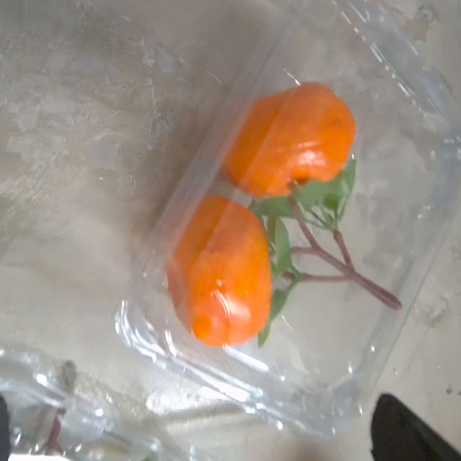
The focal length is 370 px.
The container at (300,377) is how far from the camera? 0.247 m
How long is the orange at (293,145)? 0.062 m
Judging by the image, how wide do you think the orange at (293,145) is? 0.039 m
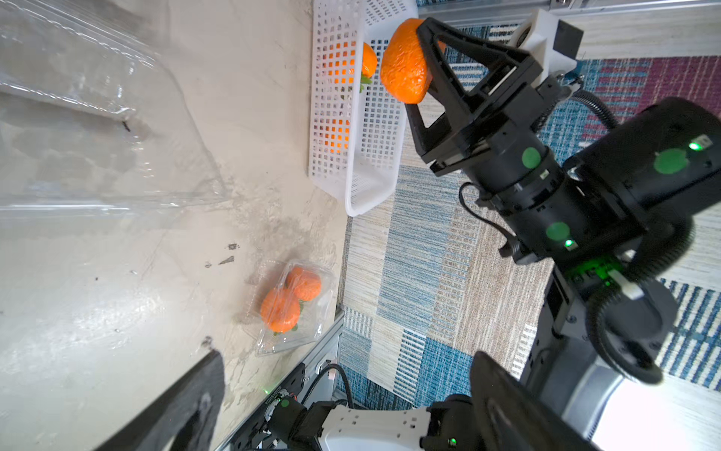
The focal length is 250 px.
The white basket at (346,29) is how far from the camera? 0.342 m
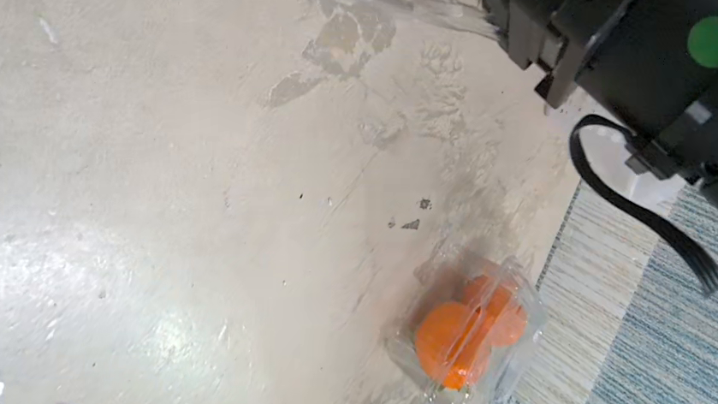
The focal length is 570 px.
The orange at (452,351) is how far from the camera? 0.469 m
